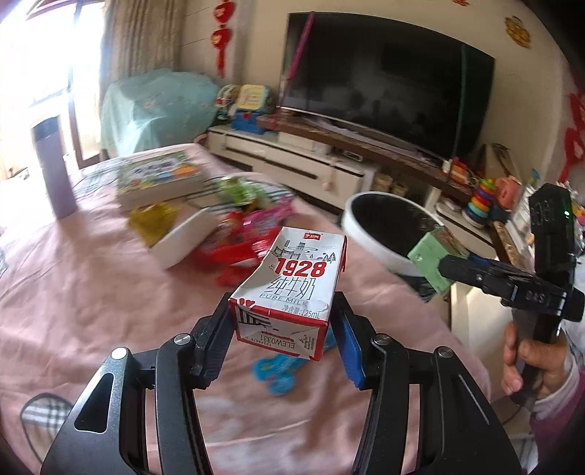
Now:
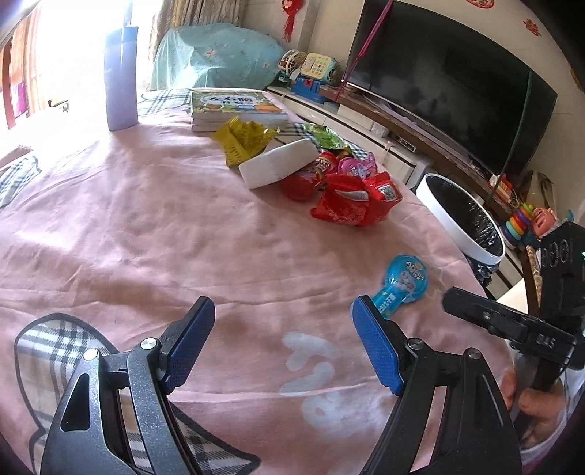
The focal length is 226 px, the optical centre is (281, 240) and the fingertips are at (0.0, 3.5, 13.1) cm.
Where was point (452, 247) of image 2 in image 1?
[382, 273]
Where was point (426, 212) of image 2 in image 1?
[350, 243]
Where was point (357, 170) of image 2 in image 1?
[266, 222]
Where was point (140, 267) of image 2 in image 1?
[90, 353]
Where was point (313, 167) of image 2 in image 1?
[215, 236]
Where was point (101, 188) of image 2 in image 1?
[54, 285]
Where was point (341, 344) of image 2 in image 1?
[246, 402]
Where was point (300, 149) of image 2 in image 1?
[197, 224]
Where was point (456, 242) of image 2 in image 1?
[387, 266]
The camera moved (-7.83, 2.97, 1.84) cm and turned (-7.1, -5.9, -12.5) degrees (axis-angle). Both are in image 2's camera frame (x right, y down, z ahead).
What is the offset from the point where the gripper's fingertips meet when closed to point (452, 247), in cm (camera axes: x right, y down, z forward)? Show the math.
Same point in image 1: (382, 273)
Lens distortion: too large to triangulate
Depth ≈ 23.0 cm
Right of the camera ≈ 22.2 cm
Down from the camera ≈ 1.0 cm
Offset = (right, down, depth) - fingertips = (22.2, 1.0, 23.0) - (0.0, 3.5, 13.1) = (22.2, -2.5, 9.9) cm
Between the fingers? no
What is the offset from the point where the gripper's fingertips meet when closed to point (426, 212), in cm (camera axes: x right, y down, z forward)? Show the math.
Same point in image 1: (350, 243)
Lens distortion: too large to triangulate
Depth ≈ 26.1 cm
Right of the camera ≈ 19.9 cm
Down from the camera ≈ -3.7 cm
Offset = (right, down, depth) - fingertips = (19.9, -3.7, 26.1) - (0.0, 3.5, 13.1) = (19.9, -7.2, 13.0) cm
Between the fingers? no
